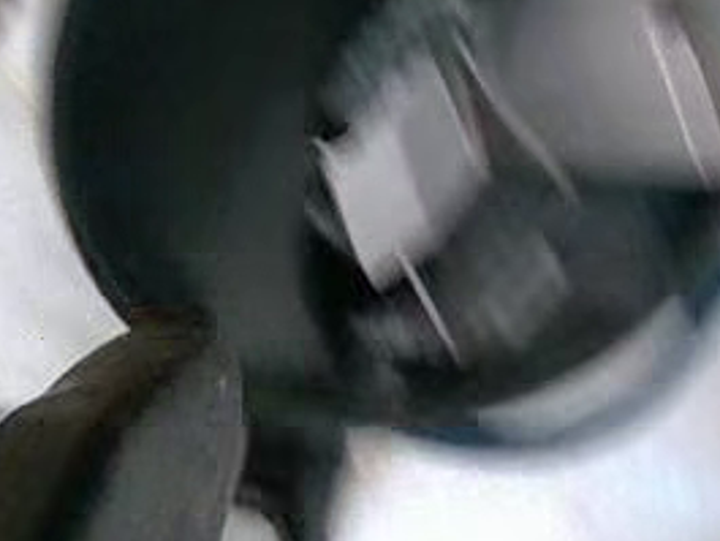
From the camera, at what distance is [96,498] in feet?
0.23

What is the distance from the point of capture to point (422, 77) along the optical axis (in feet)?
2.09

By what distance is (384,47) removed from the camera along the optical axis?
25.40 inches

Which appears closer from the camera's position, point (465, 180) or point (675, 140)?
point (675, 140)

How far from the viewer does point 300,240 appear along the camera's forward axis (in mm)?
616

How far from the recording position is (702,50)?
1.236 feet

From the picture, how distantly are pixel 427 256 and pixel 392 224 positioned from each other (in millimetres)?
31

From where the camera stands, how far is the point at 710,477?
0.63 meters

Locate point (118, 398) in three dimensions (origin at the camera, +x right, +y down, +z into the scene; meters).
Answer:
(-0.017, 0.009, 0.081)

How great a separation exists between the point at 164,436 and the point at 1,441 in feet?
0.04

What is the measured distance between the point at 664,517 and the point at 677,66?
1.126 feet

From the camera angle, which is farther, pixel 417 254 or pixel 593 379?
pixel 417 254

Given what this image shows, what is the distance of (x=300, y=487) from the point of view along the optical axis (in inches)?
23.84

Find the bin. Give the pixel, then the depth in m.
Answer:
(422, 50), 0.640 m

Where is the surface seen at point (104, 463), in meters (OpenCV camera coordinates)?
(-0.016, 0.012, 0.074)

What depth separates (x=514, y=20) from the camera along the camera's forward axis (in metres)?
0.57

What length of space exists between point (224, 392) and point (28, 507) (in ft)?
0.11
